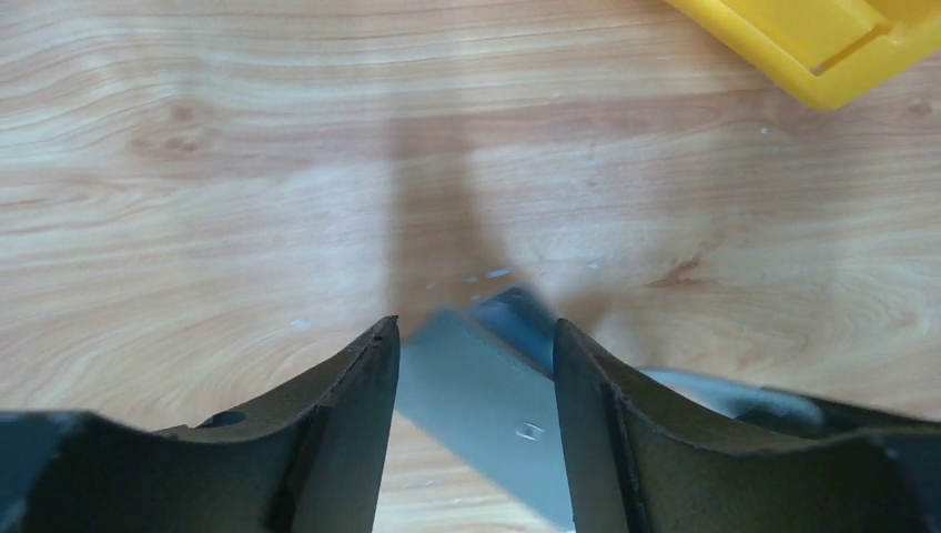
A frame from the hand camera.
Determine the left-right offset of the yellow bin at (828, 47) from the fingertips. A rough figure will do. Answer: 10 cm to the right
Please report the distance between the lens and the yellow bin at (828, 47). A rough figure will do. Answer: about 14 cm
